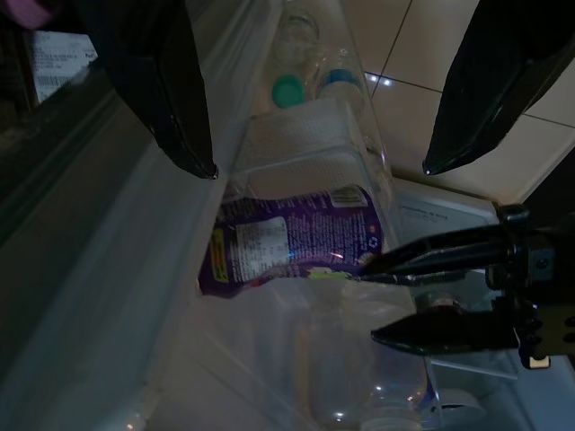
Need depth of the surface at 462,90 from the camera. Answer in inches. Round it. About 3 in from the camera.
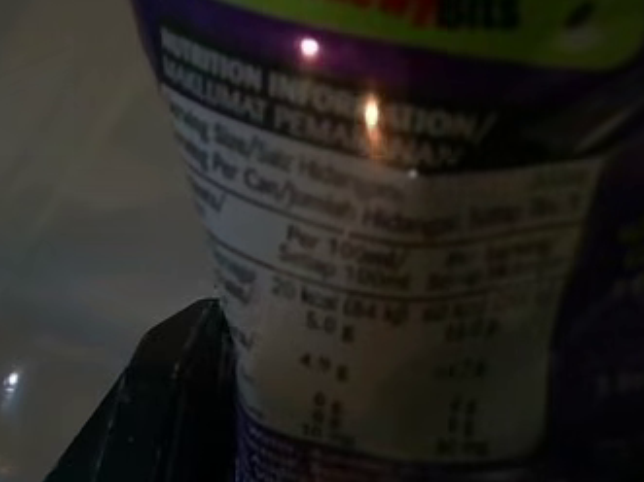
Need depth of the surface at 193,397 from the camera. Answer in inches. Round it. About 3 in from the camera.
